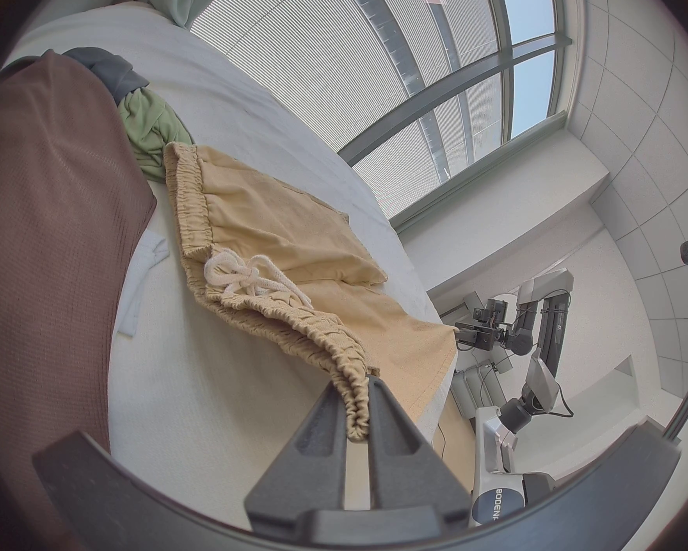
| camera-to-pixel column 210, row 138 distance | 24.6 cm. |
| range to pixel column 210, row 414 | 11.0 cm. |
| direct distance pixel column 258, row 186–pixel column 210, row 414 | 26.4 cm. |
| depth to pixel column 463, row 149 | 163.1 cm. |
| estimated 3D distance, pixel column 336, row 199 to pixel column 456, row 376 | 262.4 cm. |
